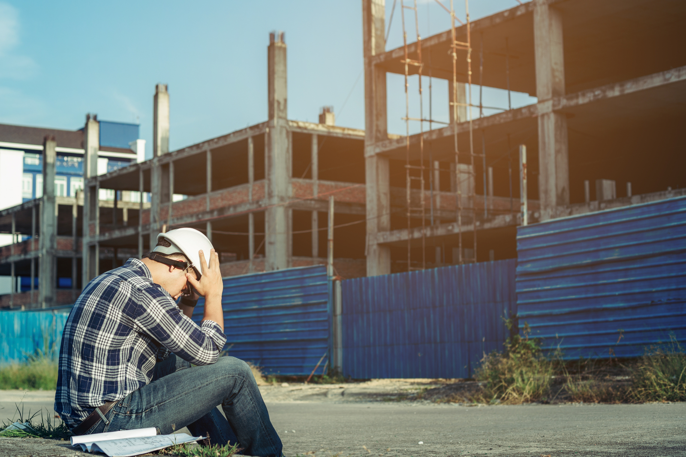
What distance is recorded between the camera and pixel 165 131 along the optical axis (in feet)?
98.9

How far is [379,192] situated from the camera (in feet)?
73.2

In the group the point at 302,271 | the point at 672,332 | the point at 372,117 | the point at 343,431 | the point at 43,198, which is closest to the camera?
the point at 343,431

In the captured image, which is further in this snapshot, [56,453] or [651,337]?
[651,337]

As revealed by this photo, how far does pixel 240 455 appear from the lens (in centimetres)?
334

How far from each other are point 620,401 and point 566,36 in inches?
598

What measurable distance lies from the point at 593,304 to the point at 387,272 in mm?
12181

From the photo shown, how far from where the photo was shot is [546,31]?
18.4 meters

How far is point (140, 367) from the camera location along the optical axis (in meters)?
3.29

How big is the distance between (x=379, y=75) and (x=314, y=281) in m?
9.63

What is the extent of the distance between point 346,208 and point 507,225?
7599 millimetres

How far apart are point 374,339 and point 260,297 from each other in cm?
340

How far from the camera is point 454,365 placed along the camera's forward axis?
11.9 metres

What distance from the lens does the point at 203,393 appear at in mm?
3203

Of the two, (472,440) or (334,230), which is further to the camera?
(334,230)

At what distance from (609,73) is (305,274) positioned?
15.1 meters

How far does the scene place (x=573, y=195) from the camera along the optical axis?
29.4 m

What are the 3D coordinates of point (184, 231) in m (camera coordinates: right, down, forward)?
(-0.72, 0.01, 3.39)

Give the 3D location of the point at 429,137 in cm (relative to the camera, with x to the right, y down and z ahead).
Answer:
(248, -261, 2131)

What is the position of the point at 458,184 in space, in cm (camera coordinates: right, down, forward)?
(318, -121, 2048)

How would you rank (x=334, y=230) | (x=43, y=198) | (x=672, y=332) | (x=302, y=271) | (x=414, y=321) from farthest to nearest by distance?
(x=43, y=198)
(x=334, y=230)
(x=302, y=271)
(x=414, y=321)
(x=672, y=332)

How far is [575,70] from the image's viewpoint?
2416 centimetres
